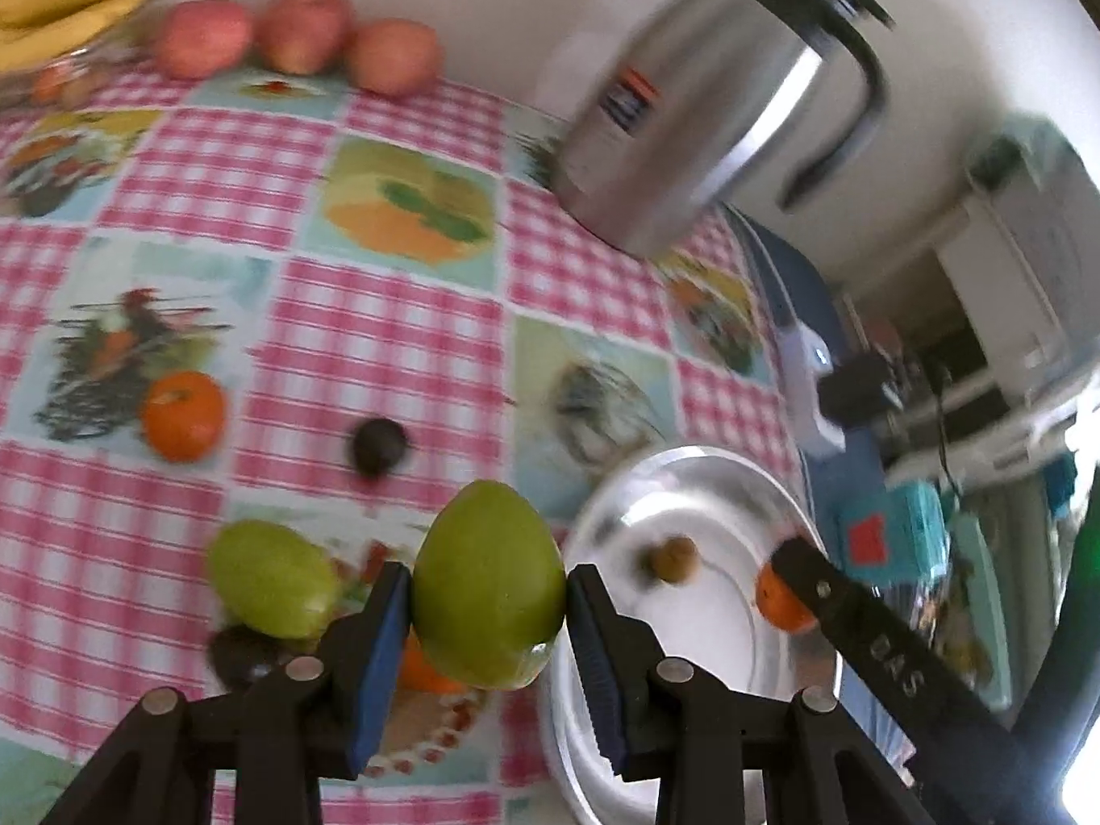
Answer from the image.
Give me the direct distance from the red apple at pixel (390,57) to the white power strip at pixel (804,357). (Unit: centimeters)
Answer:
roughly 40.8 centimeters
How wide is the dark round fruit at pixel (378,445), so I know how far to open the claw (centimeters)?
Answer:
roughly 2.5 centimeters
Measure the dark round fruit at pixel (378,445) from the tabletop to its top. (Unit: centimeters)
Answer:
roughly 1.9 centimeters
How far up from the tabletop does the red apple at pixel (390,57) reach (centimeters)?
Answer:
roughly 5.7 centimeters
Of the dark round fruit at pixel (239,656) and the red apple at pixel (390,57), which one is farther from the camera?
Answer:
the red apple
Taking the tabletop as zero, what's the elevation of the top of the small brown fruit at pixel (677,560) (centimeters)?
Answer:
roughly 2.2 centimeters
